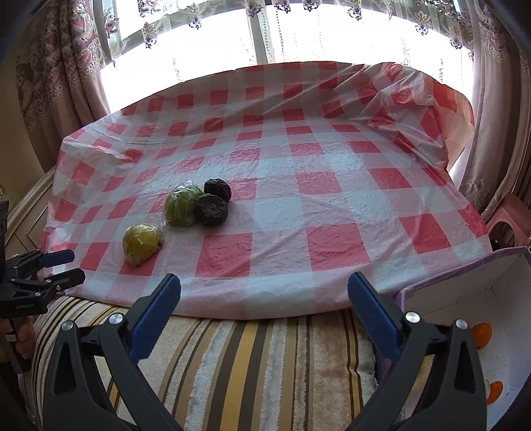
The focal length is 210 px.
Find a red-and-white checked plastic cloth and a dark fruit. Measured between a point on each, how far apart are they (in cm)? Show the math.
Red-and-white checked plastic cloth: pixel (331, 156), depth ≈ 32.5 cm
Dark fruit: pixel (211, 210), depth ≈ 23.0 cm
Offset across the image ≈ 19.9 cm
Depth offset = 32.5 − 23.0 = 9.5 cm
Distance = √(offset across the image² + depth offset²) = √(19.9² + 9.5²) = 22.1 cm
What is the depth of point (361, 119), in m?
0.43
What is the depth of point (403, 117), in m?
0.31
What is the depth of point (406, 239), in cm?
17.9
